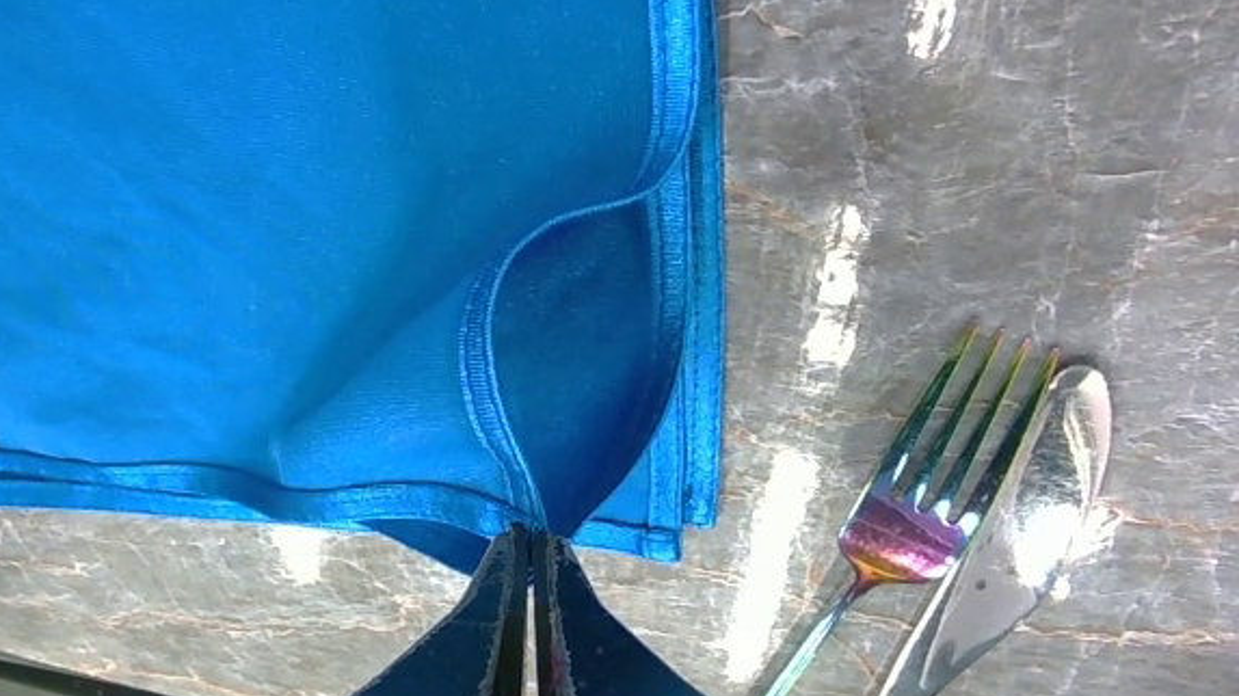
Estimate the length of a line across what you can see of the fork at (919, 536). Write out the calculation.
Real size ≈ 2.5 cm
Edge pixels: (858, 500), (957, 558)
Apparent size = √((957 - 858)² + (558 - 500)²) = 115 px
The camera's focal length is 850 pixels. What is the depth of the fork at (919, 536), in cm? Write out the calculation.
Distance from the camera = focal length · real size / apparent size = 850 · 2.5 / 115 = 18.5 cm
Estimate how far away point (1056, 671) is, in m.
0.214
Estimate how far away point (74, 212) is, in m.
0.193
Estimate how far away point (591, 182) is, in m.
0.157
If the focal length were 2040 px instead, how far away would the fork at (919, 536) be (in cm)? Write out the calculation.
Distance from the camera = focal length · real size / apparent size = 2040 · 2.5 / 115 = 44.3 cm
